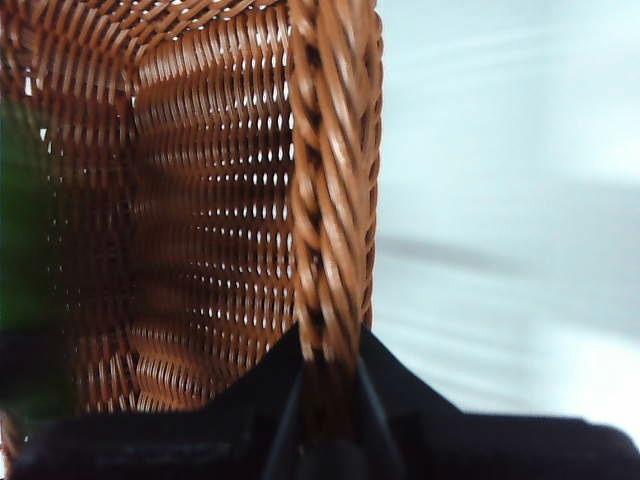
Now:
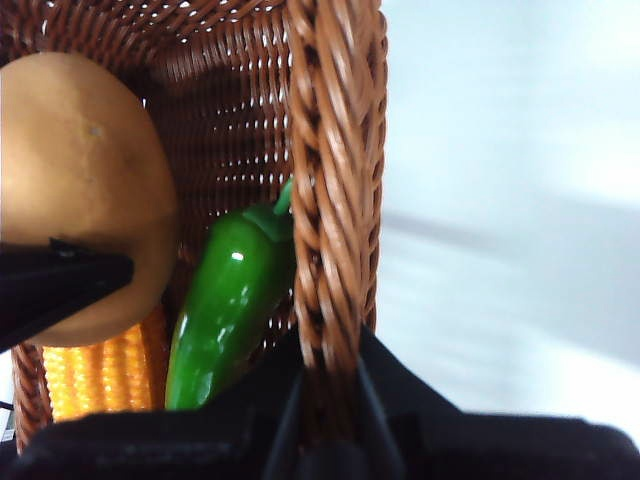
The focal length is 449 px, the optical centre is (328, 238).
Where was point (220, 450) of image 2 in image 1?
on the gripper
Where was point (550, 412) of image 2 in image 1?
[479, 406]
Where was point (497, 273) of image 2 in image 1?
[425, 285]
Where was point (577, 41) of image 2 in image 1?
[467, 77]
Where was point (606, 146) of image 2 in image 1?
[498, 166]
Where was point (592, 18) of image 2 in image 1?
[477, 56]
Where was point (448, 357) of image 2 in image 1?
hidden
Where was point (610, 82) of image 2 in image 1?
[496, 110]
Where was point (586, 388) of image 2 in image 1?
[505, 381]
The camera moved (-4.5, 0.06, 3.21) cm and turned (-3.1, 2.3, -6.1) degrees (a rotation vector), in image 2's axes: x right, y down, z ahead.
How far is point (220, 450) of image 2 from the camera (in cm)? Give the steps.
Match in image 1: it moves with the camera, so can't triangulate
Depth ≈ 5.4 cm
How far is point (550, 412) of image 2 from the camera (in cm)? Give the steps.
Match in image 1: (479, 406)
Lens distortion: small
With the camera's turn undone = (479, 406) rotated by (3.1, -2.3, 6.1) degrees = (440, 391)
Disparity in x = 440 - 550 = -110 px
Pixels from centre = 440 - 328 = 112 px
Depth = (focal length × move right - pixels from centre × move ahead) / disparity = (449 × (-4.5) - 112 × 3.21) / (-110) = (-2020.5 - 359.52) / (-110) = -2380.02 / (-110) = 21.6 cm
